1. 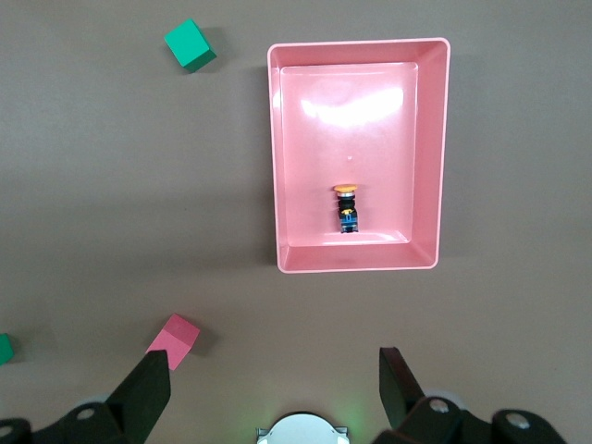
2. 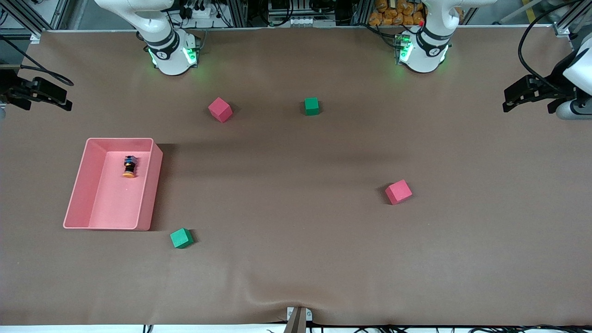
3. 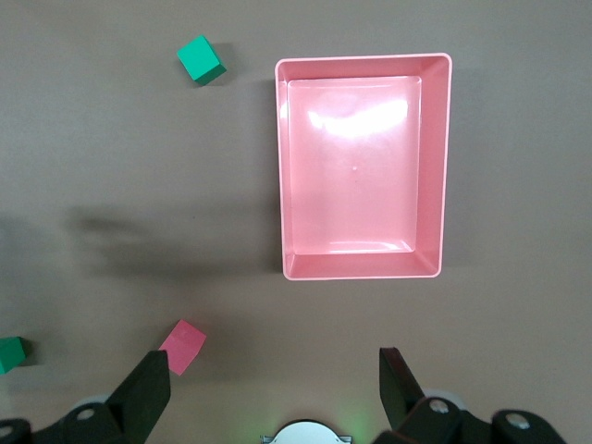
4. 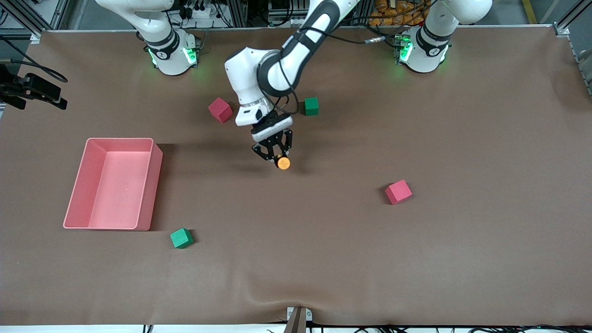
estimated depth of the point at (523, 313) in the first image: 66 cm
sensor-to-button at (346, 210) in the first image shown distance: 58 cm
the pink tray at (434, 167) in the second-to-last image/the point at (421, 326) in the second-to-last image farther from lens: The point at (421, 326) in the second-to-last image
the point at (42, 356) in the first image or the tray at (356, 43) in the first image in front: The tray at (356, 43) in the first image
